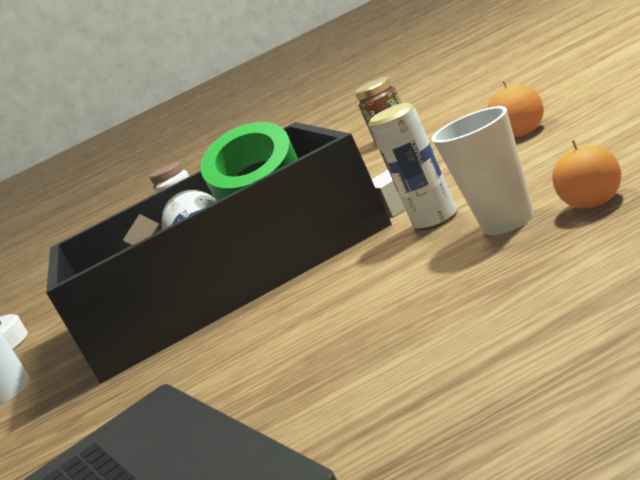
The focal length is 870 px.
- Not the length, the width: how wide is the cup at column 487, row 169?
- 6.4cm, roughly.
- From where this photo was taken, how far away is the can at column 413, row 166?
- Roughly 93.1cm.
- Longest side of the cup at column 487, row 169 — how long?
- I make the cup at column 487, row 169 about 12.6cm.
